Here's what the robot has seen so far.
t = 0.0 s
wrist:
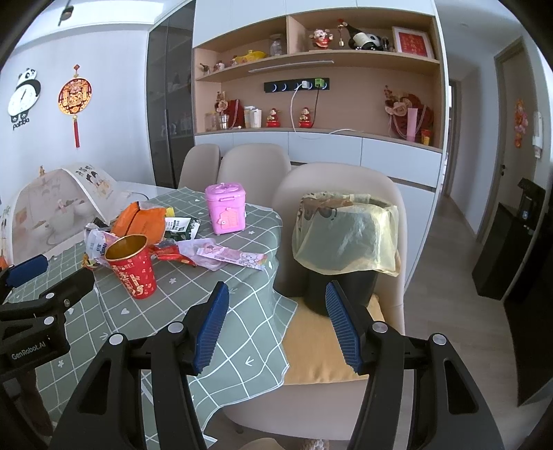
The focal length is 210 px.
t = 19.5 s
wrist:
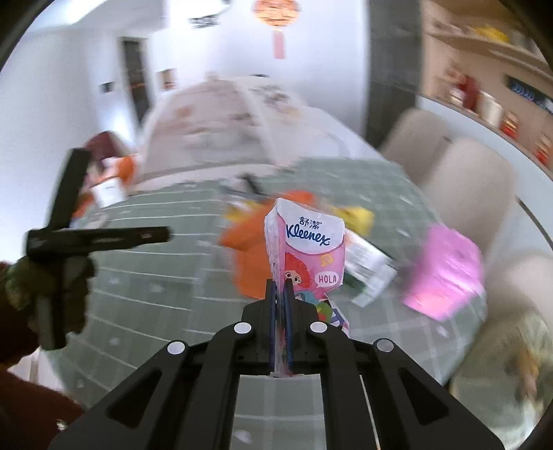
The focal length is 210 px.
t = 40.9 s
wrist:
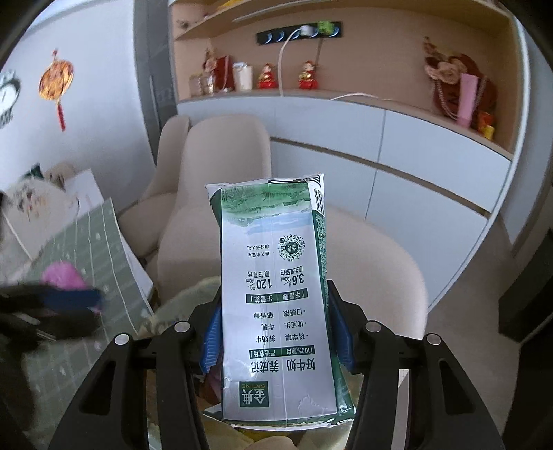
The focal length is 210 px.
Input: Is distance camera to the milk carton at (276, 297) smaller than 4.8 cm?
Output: no
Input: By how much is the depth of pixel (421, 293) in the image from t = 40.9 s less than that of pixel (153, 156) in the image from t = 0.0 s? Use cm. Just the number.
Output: 176.2
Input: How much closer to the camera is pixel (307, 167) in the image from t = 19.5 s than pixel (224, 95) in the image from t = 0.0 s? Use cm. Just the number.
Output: 101.3
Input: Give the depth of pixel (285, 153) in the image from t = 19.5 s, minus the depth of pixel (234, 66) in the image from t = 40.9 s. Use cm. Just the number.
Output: -40.9
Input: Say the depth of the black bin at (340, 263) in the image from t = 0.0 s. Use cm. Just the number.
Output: 39.9
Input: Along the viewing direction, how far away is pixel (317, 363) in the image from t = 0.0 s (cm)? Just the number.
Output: 41.7
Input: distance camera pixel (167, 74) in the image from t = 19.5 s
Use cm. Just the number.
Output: 204.1
